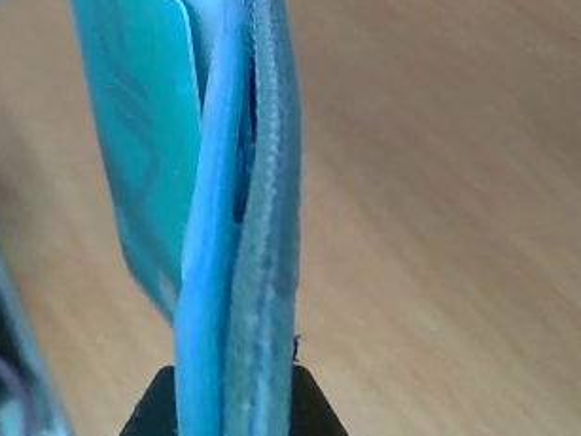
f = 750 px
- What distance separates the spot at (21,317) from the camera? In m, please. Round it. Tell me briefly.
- Seen from the camera, the spot at (21,317) lies at a depth of 0.48 m.
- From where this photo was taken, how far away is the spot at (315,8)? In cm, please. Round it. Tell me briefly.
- The spot at (315,8) appears at a camera distance of 48 cm.
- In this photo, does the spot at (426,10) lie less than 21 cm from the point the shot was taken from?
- No.
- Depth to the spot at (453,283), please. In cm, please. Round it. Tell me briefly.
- The spot at (453,283) sits 39 cm from the camera.
